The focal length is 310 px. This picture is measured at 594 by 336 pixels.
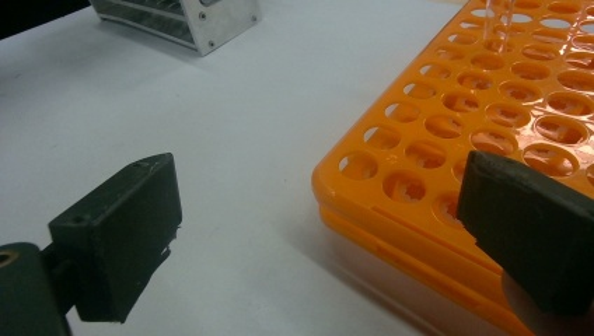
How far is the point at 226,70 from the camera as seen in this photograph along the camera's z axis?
31.0 centimetres

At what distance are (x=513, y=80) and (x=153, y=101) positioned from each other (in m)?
0.284

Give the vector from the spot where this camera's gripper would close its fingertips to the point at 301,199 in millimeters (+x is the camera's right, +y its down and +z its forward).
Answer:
(-5, 13, 80)

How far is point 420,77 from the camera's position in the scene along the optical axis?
178mm

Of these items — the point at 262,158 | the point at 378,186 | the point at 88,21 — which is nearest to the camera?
the point at 378,186

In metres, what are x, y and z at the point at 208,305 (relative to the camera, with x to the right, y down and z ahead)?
(-0.045, 0.071, 0.155)

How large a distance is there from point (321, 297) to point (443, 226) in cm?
7.0

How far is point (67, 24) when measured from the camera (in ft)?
1.493

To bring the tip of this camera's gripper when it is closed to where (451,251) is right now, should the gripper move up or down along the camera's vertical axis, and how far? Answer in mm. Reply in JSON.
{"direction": "down", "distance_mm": 24}

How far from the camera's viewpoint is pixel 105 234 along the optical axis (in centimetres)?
6.1

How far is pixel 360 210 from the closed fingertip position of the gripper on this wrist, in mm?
26

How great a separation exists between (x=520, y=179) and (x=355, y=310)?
4.05 inches

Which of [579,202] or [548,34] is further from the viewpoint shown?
[548,34]

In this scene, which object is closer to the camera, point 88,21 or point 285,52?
point 285,52

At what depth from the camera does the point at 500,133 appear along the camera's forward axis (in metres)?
0.143

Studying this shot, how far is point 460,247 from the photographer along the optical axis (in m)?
0.109

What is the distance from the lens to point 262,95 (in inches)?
10.73

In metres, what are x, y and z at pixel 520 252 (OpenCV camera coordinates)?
(0.052, 0.020, 0.070)

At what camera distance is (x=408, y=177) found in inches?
5.27

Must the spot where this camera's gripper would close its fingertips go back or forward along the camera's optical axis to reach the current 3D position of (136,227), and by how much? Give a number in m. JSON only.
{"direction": "back", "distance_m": 0.041}

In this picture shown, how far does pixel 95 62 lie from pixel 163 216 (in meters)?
0.372

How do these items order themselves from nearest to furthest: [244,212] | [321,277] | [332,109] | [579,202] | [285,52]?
[579,202] < [321,277] < [244,212] < [332,109] < [285,52]

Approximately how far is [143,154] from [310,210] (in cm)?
14.5

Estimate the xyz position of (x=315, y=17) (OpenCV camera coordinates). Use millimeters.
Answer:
(23, -182, 367)

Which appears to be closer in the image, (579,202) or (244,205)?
(579,202)

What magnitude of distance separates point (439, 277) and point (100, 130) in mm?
284

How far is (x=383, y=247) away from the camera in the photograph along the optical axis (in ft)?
0.450
